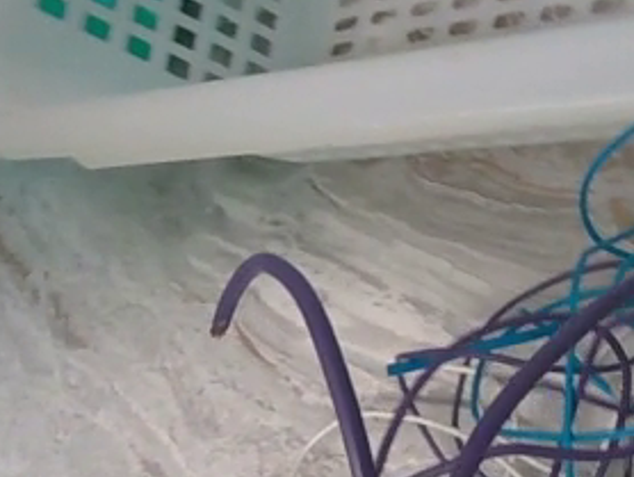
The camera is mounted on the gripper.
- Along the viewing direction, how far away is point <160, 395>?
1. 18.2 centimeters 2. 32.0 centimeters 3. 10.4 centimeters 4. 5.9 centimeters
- 2
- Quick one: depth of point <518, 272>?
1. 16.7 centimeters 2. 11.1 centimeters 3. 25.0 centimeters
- 3
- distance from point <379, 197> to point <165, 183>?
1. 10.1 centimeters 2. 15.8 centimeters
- 1
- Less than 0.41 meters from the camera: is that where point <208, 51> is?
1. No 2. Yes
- 2
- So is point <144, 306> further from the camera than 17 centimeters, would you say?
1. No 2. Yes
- 2
